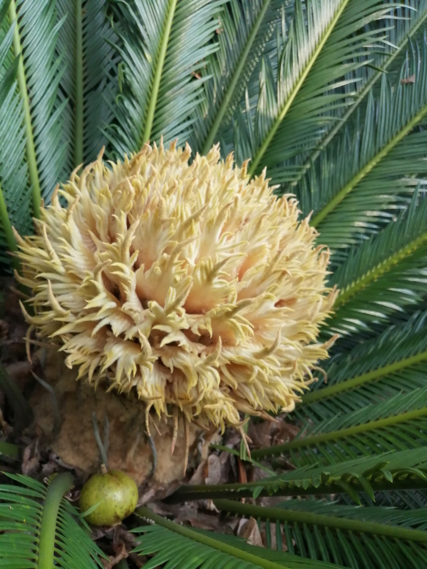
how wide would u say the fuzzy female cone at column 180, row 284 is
Approx. 0.337 m.
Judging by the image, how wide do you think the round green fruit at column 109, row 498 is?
Approx. 0.064 m.
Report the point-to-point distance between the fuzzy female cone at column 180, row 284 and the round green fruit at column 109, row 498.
Approx. 0.240 m.
